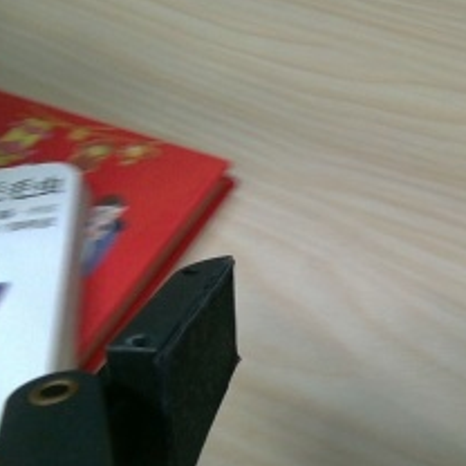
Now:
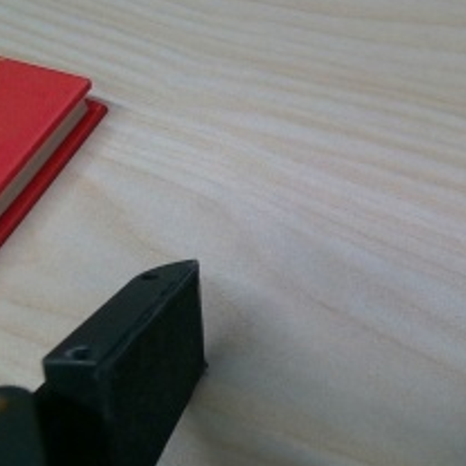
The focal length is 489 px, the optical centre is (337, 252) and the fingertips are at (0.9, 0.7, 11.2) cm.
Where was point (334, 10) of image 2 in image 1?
[413, 112]
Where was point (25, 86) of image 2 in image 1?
[181, 163]
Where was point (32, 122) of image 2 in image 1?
[189, 192]
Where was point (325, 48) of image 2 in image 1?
[406, 143]
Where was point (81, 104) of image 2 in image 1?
[221, 179]
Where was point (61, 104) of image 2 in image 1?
[207, 178]
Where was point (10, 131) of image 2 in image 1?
[173, 198]
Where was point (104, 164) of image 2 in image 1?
[236, 227]
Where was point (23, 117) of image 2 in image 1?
[182, 188]
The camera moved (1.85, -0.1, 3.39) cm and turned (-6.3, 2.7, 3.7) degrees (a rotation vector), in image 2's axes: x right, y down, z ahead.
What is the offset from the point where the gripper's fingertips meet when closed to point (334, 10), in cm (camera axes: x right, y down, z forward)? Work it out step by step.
Same point in image 1: (413, 112)
Lens distortion: small
Without the rotation = (413, 112) rotated by (6.3, -2.7, -3.7) degrees = (381, 49)
Disparity in x = 381 - 334 = 47 px
Pixels from centre = 381 - 337 = 44 px
Depth = (focal length × move right - pixels from centre × move ahead) / disparity = (489 × 1.85 - 44 × 3.39) / 47 = (904.65 - 149.16) / 47 = 755.49 / 47 = 16.1 cm
Right of the camera = (x - centre x) × depth / focal length = (334 - 337) × 16.1 / 489 = -0.1 cm
Down from the camera = (y - centre y) × depth / focal length = (10 - 252) × 16.1 / 489 = -8.0 cm
Offset = (right, down, depth) - fingertips = (-0.1, -8.0, 16.1) - (0.9, 0.7, 11.2) = (-1.0, -8.7, 4.9) cm
Is that point where the fingertips would close? no
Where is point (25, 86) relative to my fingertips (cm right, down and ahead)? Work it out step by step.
Same point in image 1: (181, 163)
Lens distortion: small
Without the rotation = (181, 163) rotated by (6.3, -2.7, -3.7) degrees = (143, 116)
Disparity in x = 143 - 25 = 118 px
Pixels from centre = 143 - 337 = -194 px
Depth = (focal length × move right - pixels from centre × move ahead) / disparity = (489 × 1.85 - (-194) × 3.39) / 118 = (904.65 - (-657.66)) / 118 = 1562.31 / 118 = 13.2 cm
Right of the camera = (x - centre x) × depth / focal length = (25 - 337) × 13.2 / 489 = -8.4 cm
Down from the camera = (y - centre y) × depth / focal length = (86 - 252) × 13.2 / 489 = -4.5 cm
Offset = (right, down, depth) - fingertips = (-8.4, -4.5, 13.2) - (0.9, 0.7, 11.2) = (-9.3, -5.2, 2.0) cm
Is that point where the fingertips would close? no
